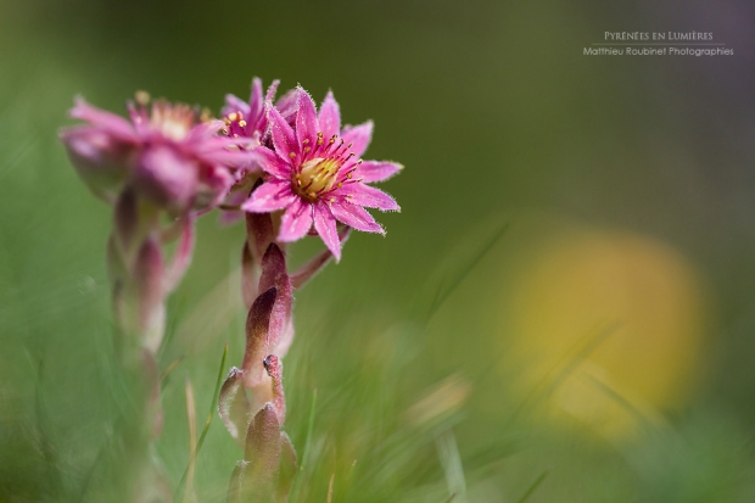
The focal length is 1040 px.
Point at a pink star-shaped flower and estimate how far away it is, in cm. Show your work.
Position in the image: (319, 174)
Opposite edges: (296, 89), (340, 257)
Apparent size = √((340 − 296)² + (257 − 89)²) = 174 px
True size ≈ 2.3 cm
Depth = focal length × true size ÷ apparent size = 1040 × 2.3 ÷ 174 = 13.7 cm
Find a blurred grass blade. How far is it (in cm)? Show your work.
Position in the image: (462, 272)
Opposite edges: (425, 318), (507, 222)
Apparent size = √((507 − 425)² + (318 − 222)²) = 126 px
True size ≈ 2.0 cm
Depth = focal length × true size ÷ apparent size = 1040 × 2.0 ÷ 126 = 16.5 cm
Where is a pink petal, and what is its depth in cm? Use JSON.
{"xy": [104, 119], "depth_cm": 11.6}
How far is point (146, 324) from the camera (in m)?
0.126
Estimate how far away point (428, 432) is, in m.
0.162
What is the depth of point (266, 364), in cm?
12.9
